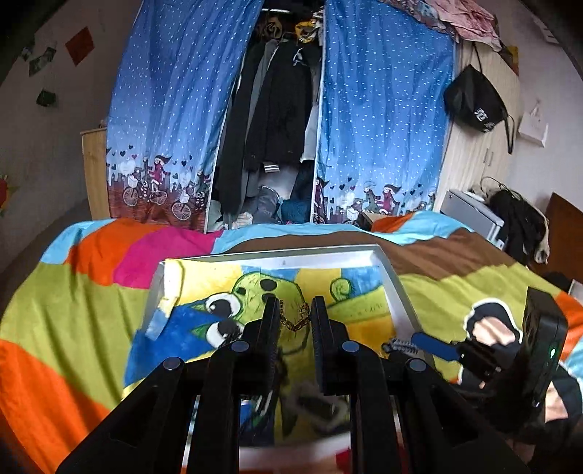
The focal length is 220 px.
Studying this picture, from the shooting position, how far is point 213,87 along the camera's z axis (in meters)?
0.65

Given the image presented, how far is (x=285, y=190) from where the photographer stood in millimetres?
1328

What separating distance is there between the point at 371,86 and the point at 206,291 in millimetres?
961

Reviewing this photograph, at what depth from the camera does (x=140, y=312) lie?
0.27m

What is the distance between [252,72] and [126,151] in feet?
2.14

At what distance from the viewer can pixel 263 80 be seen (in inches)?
27.45

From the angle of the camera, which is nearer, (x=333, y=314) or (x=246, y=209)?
(x=333, y=314)

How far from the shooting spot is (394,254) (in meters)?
0.41

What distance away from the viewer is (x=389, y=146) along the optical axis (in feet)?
2.79

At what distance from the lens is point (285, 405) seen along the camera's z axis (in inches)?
8.05

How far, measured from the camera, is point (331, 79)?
68.5cm

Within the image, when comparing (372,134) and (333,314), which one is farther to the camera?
(372,134)

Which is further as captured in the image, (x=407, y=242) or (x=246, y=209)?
(x=246, y=209)

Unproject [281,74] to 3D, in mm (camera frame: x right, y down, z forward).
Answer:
(-44, -690, 707)

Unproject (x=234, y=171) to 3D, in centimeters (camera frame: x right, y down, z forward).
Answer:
(-24.6, -31.4, 89.4)

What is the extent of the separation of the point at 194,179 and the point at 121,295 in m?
0.67

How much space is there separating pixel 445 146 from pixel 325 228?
94.7cm

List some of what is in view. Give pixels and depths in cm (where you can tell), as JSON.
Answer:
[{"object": "white tray", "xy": [395, 288], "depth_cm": 30.0}, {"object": "gold chain", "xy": [294, 327]}]
